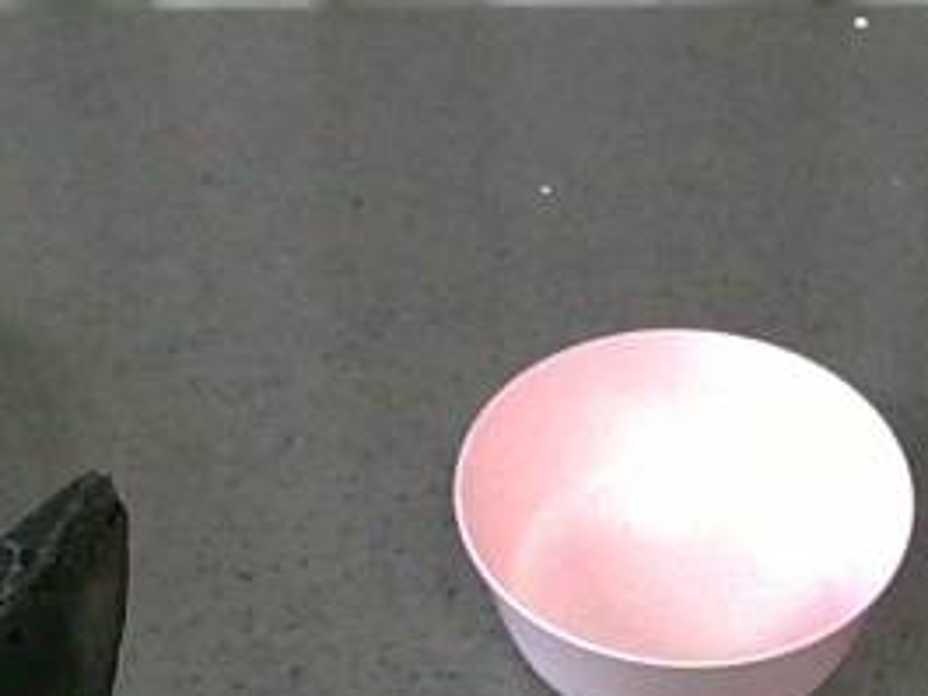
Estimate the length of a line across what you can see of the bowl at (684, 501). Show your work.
True size ≈ 11.8 cm
Edges: (473, 422), (862, 616)
Apparent size = sqrt((862 - 473)^2 + (616 - 422)^2) = 435 px
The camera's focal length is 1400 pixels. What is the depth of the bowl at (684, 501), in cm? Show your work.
Distance = focal length * true size / apparent size = 1400 * 11.8 / 435 = 38.0 cm
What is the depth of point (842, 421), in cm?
40.5
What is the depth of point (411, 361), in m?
0.48
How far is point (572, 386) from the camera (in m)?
0.42
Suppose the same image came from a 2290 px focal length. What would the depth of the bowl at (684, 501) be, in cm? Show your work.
Distance = focal length * true size / apparent size = 2290 * 11.8 / 435 = 62.1 cm
